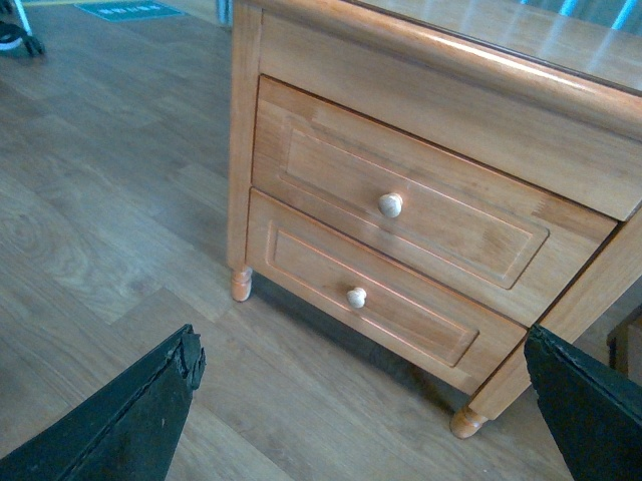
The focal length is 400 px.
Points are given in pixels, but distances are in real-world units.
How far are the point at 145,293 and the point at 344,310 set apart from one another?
36.3cm

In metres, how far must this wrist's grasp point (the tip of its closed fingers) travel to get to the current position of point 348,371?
0.570

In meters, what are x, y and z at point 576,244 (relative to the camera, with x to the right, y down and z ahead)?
(0.226, -0.001, 0.351)

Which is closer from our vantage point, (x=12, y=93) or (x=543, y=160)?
(x=543, y=160)

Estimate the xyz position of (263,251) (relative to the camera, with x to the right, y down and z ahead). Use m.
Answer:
(-0.085, 0.008, 0.586)

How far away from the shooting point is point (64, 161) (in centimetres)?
93.4

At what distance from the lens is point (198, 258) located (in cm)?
77.3

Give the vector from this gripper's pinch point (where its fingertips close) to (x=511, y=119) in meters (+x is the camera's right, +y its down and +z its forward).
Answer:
(0.147, -0.125, 0.224)

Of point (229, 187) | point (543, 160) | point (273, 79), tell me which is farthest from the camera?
point (229, 187)

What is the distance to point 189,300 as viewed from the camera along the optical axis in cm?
69.6

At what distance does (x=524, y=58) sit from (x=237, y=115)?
0.307 meters

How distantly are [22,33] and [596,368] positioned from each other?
70.39 inches

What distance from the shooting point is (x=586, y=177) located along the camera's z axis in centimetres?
31.9

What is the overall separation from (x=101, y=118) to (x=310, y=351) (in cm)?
91.3

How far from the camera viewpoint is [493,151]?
0.346 metres

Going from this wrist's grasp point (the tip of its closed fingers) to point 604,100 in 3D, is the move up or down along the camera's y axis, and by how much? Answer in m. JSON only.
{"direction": "up", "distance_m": 0.125}

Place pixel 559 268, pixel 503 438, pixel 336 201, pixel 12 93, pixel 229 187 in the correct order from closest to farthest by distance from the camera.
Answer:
pixel 559 268 < pixel 336 201 < pixel 229 187 < pixel 503 438 < pixel 12 93

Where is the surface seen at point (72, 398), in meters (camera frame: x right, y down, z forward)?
(-0.341, 0.210, 0.543)

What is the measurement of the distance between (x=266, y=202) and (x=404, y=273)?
0.201 meters

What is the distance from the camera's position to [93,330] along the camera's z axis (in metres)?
0.624

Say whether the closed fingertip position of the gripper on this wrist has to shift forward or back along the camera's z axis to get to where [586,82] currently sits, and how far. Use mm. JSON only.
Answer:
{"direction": "forward", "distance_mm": 183}

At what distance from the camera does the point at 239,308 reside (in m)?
0.699

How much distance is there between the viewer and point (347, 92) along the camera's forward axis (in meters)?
0.387

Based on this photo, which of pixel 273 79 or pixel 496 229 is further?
pixel 273 79

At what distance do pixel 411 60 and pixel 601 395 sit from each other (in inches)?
12.74

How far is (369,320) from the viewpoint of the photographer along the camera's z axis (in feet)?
1.787

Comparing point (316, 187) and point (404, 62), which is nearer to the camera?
point (404, 62)
